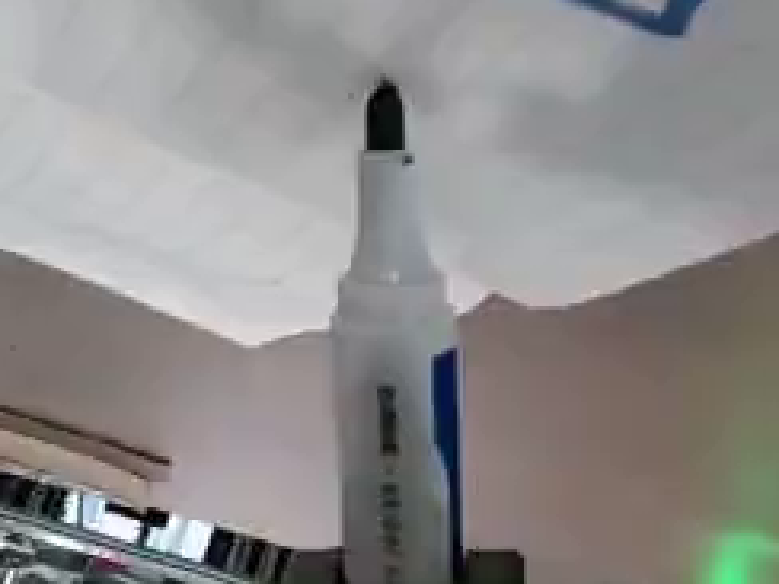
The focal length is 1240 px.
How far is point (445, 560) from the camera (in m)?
0.140
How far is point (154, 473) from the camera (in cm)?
77.0
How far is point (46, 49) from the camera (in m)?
0.166
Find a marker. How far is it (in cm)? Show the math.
Position in the image: (397, 323)
Edges: (342, 508), (457, 503)
Span in the image = sqrt((457 - 342)^2 + (508 - 503)^2) = 115 px
True span: about 1.3 cm
Distance from the camera = focal length * true span / span in the image = 1240 * 1.3 / 115 = 14.0 cm
